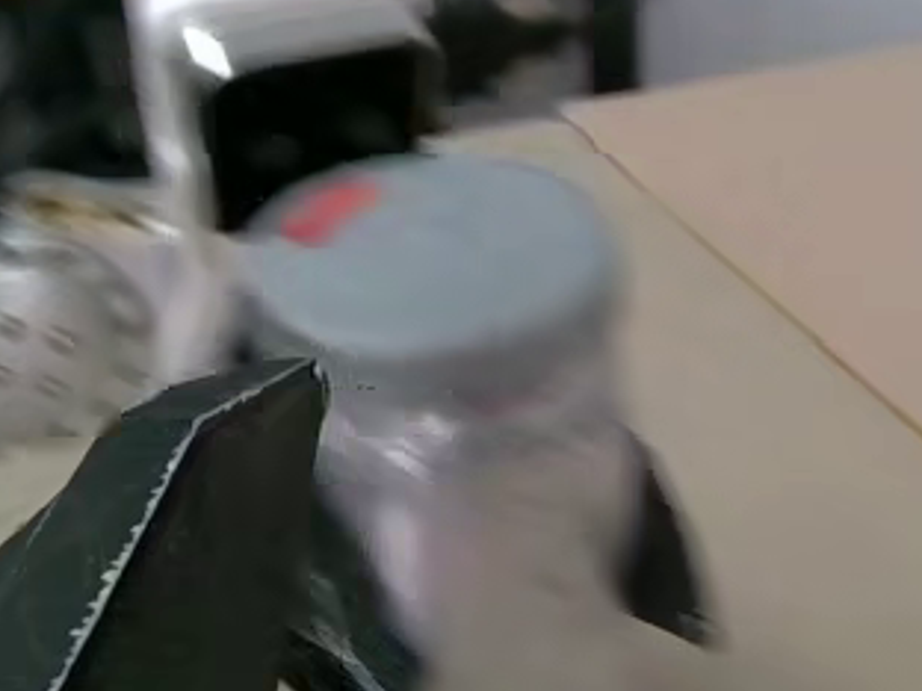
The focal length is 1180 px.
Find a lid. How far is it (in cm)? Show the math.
Pixel: (447, 273)
Endpoints: (246, 273), (619, 273)
Size in the image = 619 - 246 = 373 px
Physical size ≈ 4.9 cm
Depth = focal length * physical size / size in the image = 1180 * 4.9 / 373 = 15.5 cm
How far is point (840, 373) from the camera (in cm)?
51.7
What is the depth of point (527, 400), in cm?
14.2
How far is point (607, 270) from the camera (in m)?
0.150
